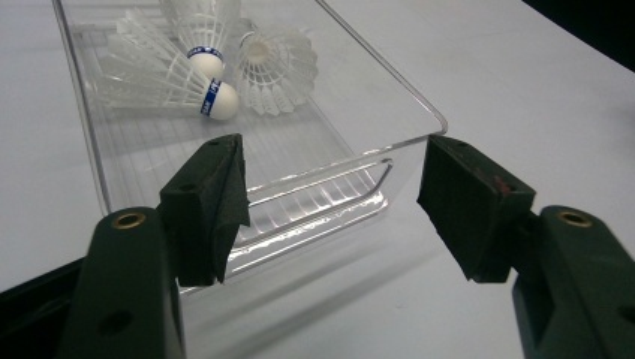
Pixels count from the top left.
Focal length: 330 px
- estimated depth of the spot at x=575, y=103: 0.39 meters.
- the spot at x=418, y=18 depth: 0.44 meters.
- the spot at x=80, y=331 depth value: 0.05 meters.
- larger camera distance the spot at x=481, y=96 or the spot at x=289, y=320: The spot at x=481, y=96.
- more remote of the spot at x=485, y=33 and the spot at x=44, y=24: The spot at x=485, y=33.
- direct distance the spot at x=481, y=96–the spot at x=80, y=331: 0.38 meters.
